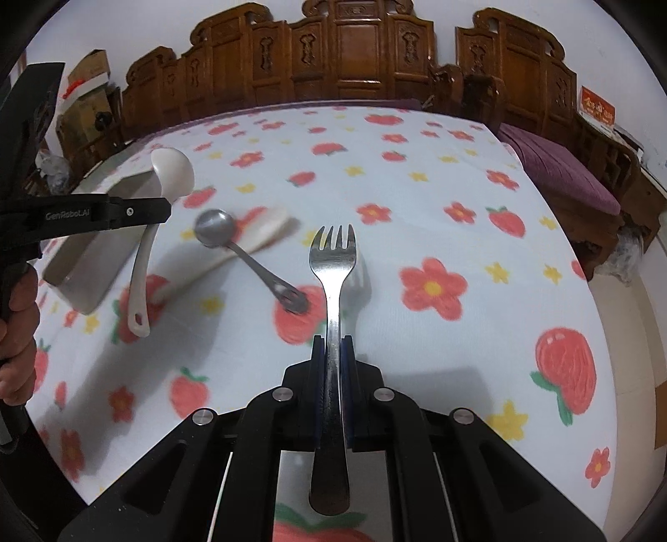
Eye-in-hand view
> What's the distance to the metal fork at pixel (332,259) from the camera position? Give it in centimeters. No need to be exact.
around 14 cm
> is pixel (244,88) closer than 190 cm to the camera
yes
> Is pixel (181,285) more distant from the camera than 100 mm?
yes
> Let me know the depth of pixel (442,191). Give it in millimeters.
around 266 mm
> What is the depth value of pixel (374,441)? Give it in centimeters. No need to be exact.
around 7 cm
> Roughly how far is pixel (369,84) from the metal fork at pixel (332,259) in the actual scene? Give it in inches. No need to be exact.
around 47 in
